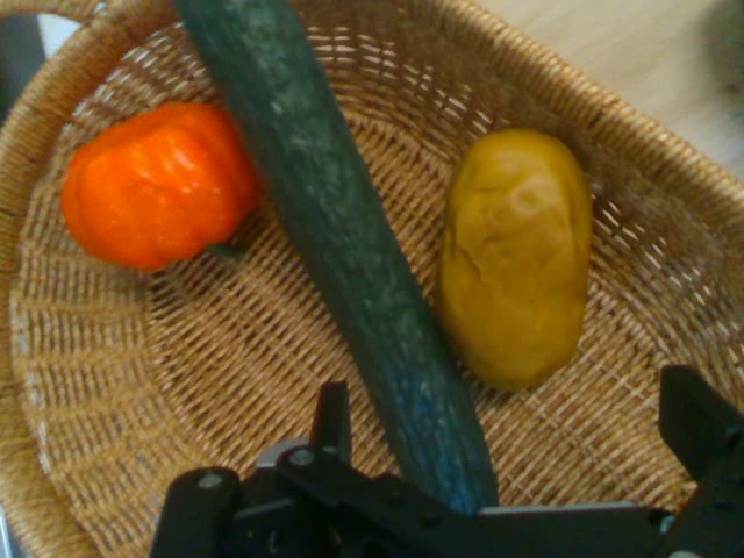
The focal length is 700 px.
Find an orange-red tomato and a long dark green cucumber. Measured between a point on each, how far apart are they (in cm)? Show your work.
Orange-red tomato: at (157, 181), depth ~ 26.6 cm
Long dark green cucumber: at (337, 220), depth ~ 25.2 cm
Difference across the image ~ 7.0 cm
Depth difference = 26.6 - 25.2 = 1.4 cm
Straight-line distance = sqrt(difference across the image**2 + depth difference**2) = sqrt(7.0**2 + 1.4**2) = 7.1 cm
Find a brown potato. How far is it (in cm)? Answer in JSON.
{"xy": [517, 257], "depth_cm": 23.2}
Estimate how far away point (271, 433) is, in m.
0.32
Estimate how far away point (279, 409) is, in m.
0.32
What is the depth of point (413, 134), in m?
0.31
